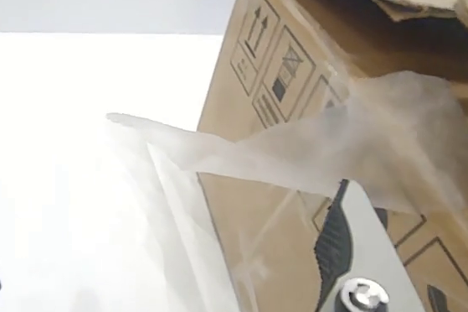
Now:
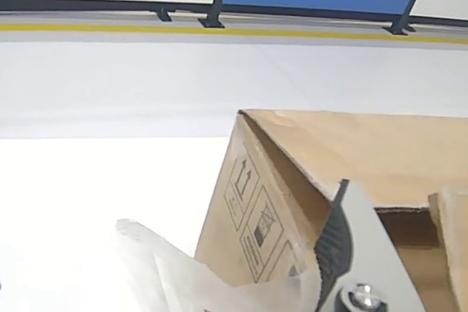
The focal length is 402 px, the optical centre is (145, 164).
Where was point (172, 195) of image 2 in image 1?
[167, 89]
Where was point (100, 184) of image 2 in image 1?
[87, 77]
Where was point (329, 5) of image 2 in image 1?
out of view
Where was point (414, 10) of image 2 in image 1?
out of view
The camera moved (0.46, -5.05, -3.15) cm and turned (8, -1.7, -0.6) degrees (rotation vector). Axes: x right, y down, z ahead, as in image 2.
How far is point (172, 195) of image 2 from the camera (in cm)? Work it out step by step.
In image 1: (167, 89)
Lens distortion: small
Without the rotation = (167, 89) rotated by (-8, 1.7, 0.6) degrees = (179, 146)
Disparity in y = 146 - 195 = -49 px
Pixels from centre = 146 - 164 = -18 px
Depth = (focal length · move down - pixels from centre · move ahead) / disparity = (402 · (-5.05) - (-18) · (-3.15)) / (-49) = (-2030.1 - 56.7) / (-49) = -2086.8 / (-49) = 42.6 cm
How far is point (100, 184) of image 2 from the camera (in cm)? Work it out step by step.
In image 1: (87, 77)
Lens distortion: small
Without the rotation = (87, 77) rotated by (-8, 1.7, 0.6) degrees = (101, 134)
Disparity in y = 134 - 184 = -50 px
Pixels from centre = 134 - 164 = -30 px
Depth = (focal length · move down - pixels from centre · move ahead) / disparity = (402 · (-5.05) - (-30) · (-3.15)) / (-50) = (-2030.1 - 94.5) / (-50) = -2124.6 / (-50) = 42.5 cm
